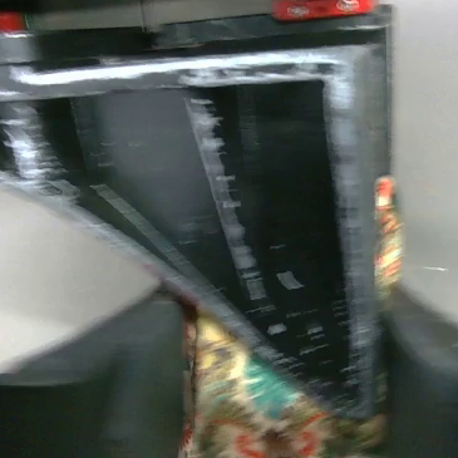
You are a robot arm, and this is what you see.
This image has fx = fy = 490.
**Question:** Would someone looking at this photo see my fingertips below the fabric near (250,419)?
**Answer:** No.

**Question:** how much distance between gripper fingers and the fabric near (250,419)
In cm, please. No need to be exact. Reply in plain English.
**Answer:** Measured at the fingertips, my distance to the fabric near (250,419) is 5 centimetres.

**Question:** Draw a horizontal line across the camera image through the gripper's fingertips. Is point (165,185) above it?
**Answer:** Yes.

